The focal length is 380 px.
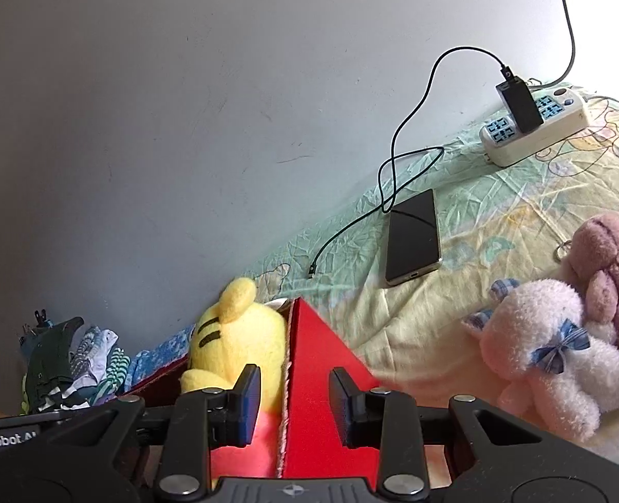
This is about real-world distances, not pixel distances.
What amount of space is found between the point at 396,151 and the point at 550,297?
483 millimetres

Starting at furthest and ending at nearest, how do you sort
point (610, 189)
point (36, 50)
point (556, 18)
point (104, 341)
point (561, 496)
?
point (104, 341), point (36, 50), point (556, 18), point (610, 189), point (561, 496)

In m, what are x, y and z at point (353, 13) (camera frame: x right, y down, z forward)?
(0.073, -0.384, 0.528)

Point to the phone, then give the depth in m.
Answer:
(414,236), 0.473 m

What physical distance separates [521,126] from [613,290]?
29.5cm

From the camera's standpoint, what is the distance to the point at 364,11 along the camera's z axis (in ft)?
1.723

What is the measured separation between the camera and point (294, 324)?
270mm

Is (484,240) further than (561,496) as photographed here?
Yes

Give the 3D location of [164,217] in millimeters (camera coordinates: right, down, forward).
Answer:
(-293, -72, 740)

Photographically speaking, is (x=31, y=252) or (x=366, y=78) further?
(x=31, y=252)

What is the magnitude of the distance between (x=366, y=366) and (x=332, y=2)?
21.09 inches

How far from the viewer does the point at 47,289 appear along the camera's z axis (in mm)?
860

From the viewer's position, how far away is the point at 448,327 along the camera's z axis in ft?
1.127

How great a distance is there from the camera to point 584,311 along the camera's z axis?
0.214 metres

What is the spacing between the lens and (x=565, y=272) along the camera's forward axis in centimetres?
27.1

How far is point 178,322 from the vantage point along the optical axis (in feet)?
2.917

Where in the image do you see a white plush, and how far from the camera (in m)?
(545,357), 0.207 m

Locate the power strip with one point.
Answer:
(551,133)

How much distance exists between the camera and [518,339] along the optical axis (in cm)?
21.3

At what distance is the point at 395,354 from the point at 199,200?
1.658ft
